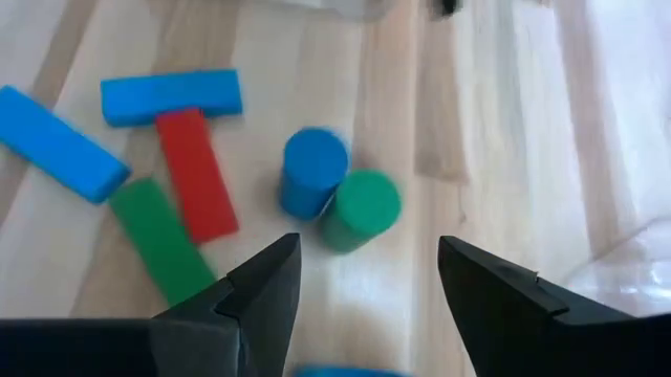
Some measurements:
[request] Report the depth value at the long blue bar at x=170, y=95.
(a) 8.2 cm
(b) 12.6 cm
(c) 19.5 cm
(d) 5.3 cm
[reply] c
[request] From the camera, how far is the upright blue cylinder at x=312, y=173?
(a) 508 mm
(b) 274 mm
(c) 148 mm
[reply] c
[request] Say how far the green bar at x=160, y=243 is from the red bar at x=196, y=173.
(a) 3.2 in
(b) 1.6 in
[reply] b
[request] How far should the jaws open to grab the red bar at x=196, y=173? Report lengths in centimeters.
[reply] 2.5 cm
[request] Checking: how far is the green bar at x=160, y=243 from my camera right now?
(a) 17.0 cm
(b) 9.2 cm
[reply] a
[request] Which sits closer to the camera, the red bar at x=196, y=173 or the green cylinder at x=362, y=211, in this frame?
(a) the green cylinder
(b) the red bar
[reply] a
